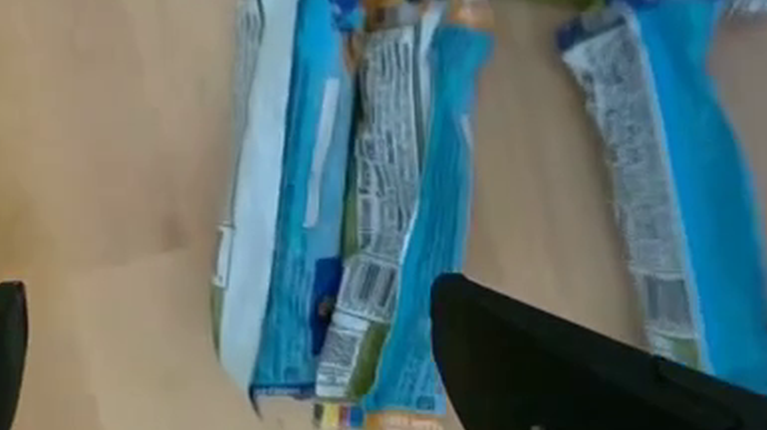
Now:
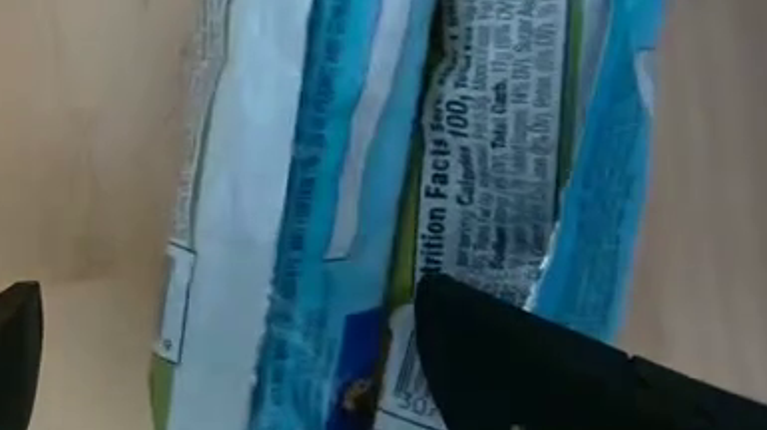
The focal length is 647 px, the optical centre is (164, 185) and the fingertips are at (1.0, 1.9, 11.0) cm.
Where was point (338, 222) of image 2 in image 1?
[308, 207]
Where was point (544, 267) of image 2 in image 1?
[411, 227]
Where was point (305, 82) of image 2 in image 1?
[287, 135]
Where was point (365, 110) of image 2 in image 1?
[318, 149]
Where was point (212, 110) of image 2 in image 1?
[241, 150]
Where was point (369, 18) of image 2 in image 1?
[317, 104]
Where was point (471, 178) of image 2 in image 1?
[381, 181]
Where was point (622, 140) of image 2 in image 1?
[450, 160]
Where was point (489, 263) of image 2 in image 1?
[396, 229]
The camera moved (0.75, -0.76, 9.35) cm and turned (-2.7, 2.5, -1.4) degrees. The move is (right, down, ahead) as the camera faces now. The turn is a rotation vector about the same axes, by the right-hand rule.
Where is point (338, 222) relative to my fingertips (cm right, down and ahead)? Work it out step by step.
In image 1: (308, 207)
Lens distortion: small
Corrected for the turn = (308, 207) rotated by (2.7, -2.5, 1.4) degrees = (278, 180)
Parallax in x = 278 − 338 = -60 px
Pixels from centre = 278 − 164 = 114 px
Depth = (focal length × move right − pixels from centre × move ahead) / parallax = (647 × 0.75 − 114 × 9.35) / (-60) = (485.25 − 1065.9) / (-60) = -580.65 / (-60) = 9.7 cm
Right of the camera = (x − centre x) × depth / focal length = (338 − 164) × 9.7 / 647 = 2.6 cm
Down from the camera = (y − centre y) × depth / focal length = (222 − 185) × 9.7 / 647 = 0.6 cm
Offset = (right, down, depth) − fingertips = (2.6, 0.6, 9.7) − (1.0, 1.9, 11.0) = (1.6, -1.3, -1.3) cm
Between the fingers? maybe
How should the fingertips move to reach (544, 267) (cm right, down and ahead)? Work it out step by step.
In image 1: (411, 227)
Lens distortion: small
Corrected for the turn = (411, 227) rotated by (2.7, -2.5, 1.4) degrees = (378, 202)
Parallax in x = 378 − 544 = -166 px
Pixels from centre = 378 − 164 = 214 px
Depth = (focal length × move right − pixels from centre × move ahead) / parallax = (647 × 0.75 − 214 × 9.35) / (-166) = (485.25 − 2000.9) / (-166) = -1515.65 / (-166) = 9.1 cm
Right of the camera = (x − centre x) × depth / focal length = (544 − 164) × 9.1 / 647 = 5.3 cm
Down from the camera = (y − centre y) × depth / focal length = (267 − 185) × 9.1 / 647 = 1.2 cm
Offset = (right, down, depth) − fingertips = (5.3, 1.2, 9.1) − (1.0, 1.9, 11.0) = (4.3, -0.7, -1.9) cm
Between the fingers? maybe
